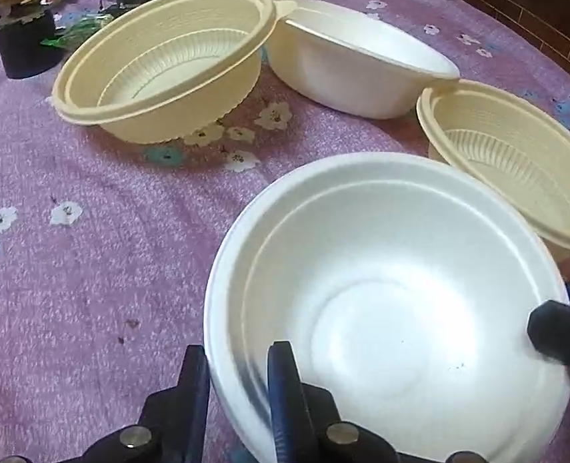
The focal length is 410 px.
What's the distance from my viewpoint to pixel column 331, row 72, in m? 0.227 m
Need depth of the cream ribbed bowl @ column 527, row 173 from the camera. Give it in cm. 26.2 cm
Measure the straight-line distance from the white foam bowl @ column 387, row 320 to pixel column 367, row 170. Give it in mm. 61 mm
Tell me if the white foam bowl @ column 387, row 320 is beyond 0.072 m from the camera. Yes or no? yes
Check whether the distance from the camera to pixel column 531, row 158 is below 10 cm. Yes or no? no
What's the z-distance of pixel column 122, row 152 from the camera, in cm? 23.1 cm
